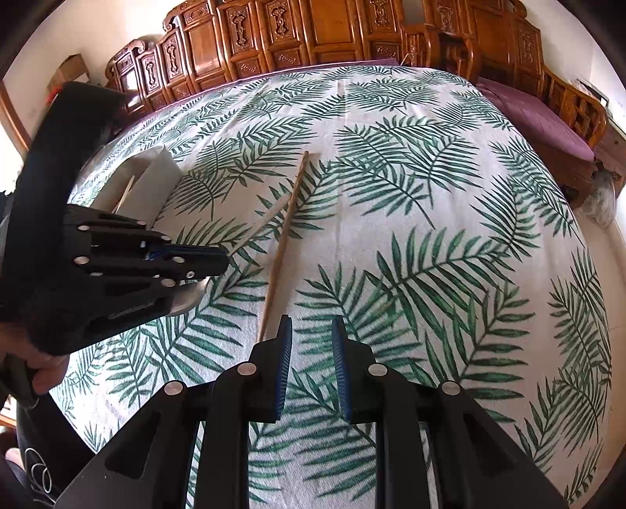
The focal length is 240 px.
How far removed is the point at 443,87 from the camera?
1.105ft

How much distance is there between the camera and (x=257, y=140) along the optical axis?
0.956ft

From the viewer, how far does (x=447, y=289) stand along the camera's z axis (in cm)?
14.9

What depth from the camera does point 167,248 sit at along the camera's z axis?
141 mm

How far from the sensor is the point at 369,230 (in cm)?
18.5

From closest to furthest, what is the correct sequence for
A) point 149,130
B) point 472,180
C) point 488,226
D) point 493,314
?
point 493,314 < point 488,226 < point 472,180 < point 149,130

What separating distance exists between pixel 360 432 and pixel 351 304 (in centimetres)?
8.4

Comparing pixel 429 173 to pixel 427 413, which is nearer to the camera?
pixel 427 413

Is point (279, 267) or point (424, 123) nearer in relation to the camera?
point (279, 267)

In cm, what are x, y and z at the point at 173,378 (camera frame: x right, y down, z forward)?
(-10.6, 8.7, 14.8)

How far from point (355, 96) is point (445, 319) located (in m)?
0.369

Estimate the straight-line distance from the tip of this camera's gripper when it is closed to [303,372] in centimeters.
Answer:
3.3

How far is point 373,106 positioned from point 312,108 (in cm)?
9.4

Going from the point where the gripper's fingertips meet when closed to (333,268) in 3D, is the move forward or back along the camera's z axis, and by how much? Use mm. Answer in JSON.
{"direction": "forward", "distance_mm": 44}

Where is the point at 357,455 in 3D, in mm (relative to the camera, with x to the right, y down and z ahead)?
(27, 112, 107)

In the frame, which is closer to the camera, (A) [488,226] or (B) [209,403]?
(B) [209,403]

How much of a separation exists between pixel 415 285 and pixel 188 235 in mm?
210

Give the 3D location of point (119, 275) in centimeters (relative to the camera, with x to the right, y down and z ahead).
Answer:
(-9.6, 0.5, 9.3)

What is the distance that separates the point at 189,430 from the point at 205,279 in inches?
4.89

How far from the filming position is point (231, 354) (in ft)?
0.500

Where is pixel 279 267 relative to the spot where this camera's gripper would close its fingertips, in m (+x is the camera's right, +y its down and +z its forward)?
(-0.025, -0.034, 0.052)

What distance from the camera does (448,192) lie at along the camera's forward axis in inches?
7.57

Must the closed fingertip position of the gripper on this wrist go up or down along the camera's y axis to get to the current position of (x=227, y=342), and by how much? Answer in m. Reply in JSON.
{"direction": "down", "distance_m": 0.019}

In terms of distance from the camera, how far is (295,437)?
119 millimetres

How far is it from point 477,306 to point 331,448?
0.133 meters

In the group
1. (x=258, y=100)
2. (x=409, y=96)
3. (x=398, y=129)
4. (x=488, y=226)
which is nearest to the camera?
(x=488, y=226)

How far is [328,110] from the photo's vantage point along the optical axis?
0.311 metres
